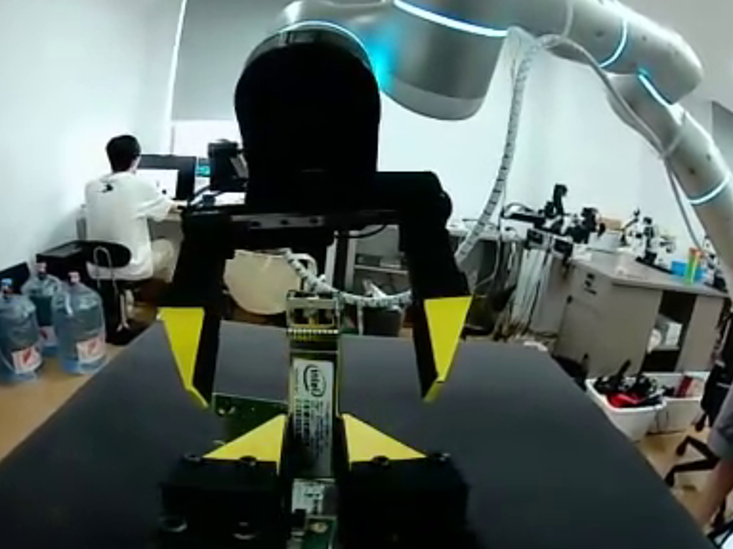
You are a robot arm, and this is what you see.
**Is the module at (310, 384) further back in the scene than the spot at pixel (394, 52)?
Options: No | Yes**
No

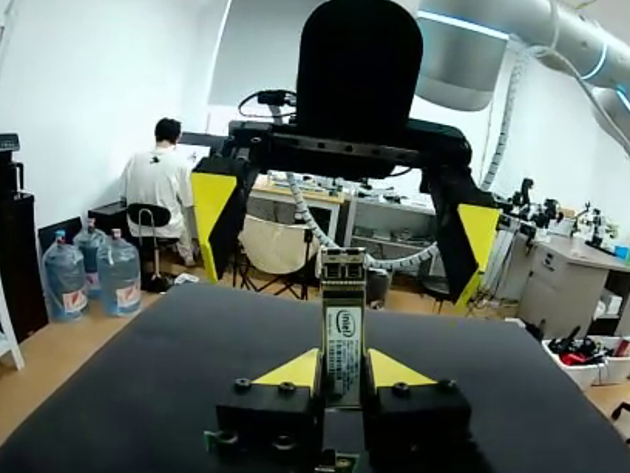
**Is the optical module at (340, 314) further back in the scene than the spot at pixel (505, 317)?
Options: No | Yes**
No

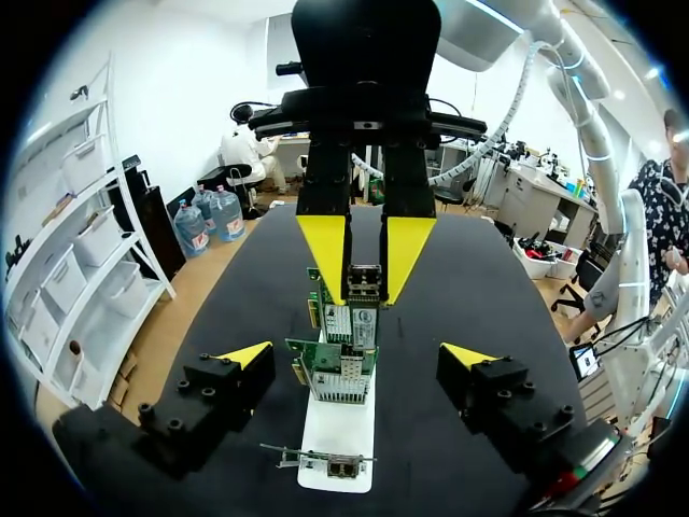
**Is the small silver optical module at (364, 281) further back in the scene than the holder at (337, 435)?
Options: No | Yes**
No

